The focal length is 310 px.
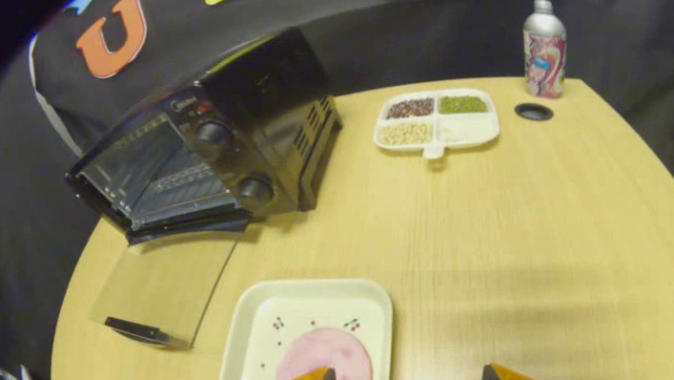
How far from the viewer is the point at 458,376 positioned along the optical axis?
0.521 feet

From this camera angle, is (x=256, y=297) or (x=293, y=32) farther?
(x=293, y=32)

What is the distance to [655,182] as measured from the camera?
0.202 metres

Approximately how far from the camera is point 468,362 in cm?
16.4

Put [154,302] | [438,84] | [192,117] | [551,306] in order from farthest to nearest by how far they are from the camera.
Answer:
[438,84]
[154,302]
[192,117]
[551,306]

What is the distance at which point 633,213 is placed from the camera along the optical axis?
0.191 m

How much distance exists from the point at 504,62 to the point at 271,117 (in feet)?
1.643

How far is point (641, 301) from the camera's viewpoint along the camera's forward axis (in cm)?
13.3

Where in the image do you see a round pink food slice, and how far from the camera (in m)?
[328, 357], 0.200 m

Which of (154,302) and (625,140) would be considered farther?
(154,302)

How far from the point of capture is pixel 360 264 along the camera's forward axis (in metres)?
0.265

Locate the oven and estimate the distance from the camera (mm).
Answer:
(209, 147), 247 mm

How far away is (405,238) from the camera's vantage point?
0.270 metres

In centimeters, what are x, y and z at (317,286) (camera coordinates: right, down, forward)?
(-1.8, 9.1, 24.7)

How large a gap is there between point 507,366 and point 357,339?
11.4 cm

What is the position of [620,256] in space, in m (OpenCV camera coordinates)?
(0.233, 0.049, 0.170)

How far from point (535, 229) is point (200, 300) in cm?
36.0

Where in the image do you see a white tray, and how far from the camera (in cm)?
[266,323], 25.1 cm

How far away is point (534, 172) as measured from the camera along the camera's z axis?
275mm

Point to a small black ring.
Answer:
(533, 111)

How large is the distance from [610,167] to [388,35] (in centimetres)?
47.7

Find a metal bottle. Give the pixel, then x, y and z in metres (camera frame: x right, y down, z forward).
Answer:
(543, 47), at (0.259, -0.249, 0.314)
